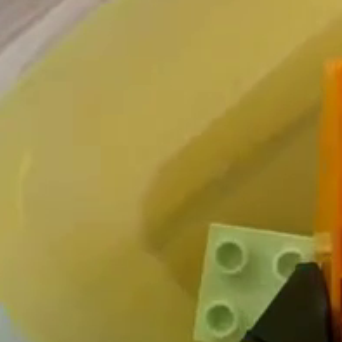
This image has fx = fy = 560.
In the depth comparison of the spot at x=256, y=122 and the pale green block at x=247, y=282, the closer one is the pale green block at x=247, y=282.
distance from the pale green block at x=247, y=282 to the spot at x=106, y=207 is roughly 5.7 cm
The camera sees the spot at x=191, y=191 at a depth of 17.5 cm.
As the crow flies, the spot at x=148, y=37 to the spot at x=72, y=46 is 2.7 cm.
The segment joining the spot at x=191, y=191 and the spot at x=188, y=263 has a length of 2.2 cm.
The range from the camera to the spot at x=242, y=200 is 16.9 cm.
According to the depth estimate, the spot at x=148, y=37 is 18.6 cm from the camera.
